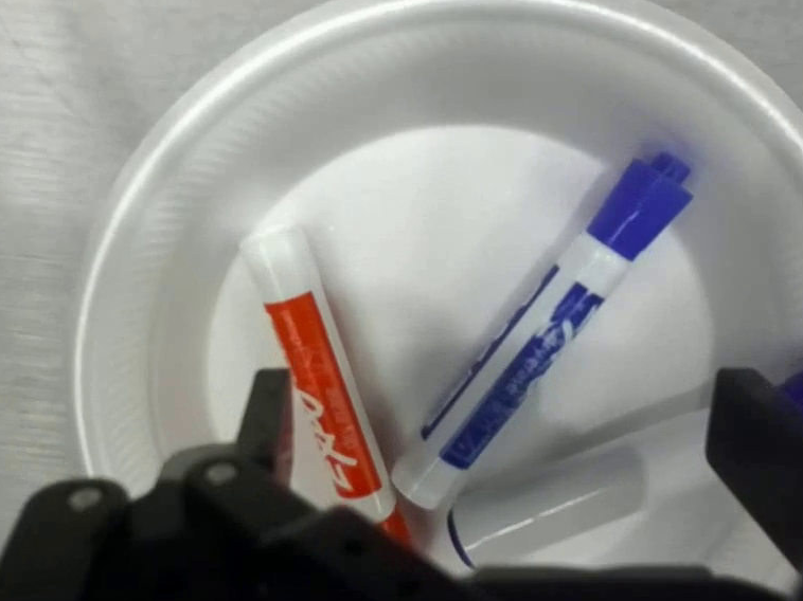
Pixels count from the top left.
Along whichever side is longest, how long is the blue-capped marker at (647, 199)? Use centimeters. 12.0 cm
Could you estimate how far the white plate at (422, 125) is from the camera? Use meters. 0.220 m
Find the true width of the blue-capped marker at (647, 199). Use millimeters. 16 mm
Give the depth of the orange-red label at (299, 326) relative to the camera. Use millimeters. 216 mm
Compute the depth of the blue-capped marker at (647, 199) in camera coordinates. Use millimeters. 202 mm
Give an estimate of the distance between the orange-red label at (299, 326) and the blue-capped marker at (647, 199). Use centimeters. 9.8 cm
